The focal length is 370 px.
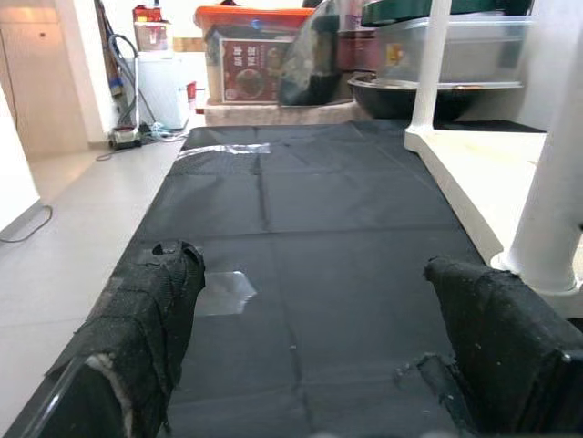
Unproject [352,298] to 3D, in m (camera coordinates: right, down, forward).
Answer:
(0.040, 0.054, 0.254)

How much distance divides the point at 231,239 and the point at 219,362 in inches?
5.41

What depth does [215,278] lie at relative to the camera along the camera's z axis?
27.4 cm

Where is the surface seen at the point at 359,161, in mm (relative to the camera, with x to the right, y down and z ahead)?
(90, -78, 513)

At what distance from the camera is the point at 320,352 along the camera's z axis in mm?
211

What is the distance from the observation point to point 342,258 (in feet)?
0.984

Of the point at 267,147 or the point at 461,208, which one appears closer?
the point at 461,208

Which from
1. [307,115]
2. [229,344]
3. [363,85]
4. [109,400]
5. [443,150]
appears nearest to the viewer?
[109,400]

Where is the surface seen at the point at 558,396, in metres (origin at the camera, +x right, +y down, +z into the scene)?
(0.043, 0.029, 0.060)

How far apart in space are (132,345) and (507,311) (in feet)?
0.226

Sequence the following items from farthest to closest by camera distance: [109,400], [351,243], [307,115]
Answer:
[307,115], [351,243], [109,400]

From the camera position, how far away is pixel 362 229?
345 millimetres

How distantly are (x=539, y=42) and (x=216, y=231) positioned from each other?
26.68 inches

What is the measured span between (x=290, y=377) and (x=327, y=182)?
0.921 feet

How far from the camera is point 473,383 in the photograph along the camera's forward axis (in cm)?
8.0

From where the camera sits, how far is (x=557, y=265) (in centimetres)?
21.3

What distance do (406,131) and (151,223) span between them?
1.321ft

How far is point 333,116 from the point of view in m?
0.919

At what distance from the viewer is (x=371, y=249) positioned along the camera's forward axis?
313mm

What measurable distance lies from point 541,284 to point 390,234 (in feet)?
0.431

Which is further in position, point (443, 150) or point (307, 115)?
point (307, 115)

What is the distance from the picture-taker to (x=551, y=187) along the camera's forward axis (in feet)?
0.671

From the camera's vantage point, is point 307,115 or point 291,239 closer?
point 291,239
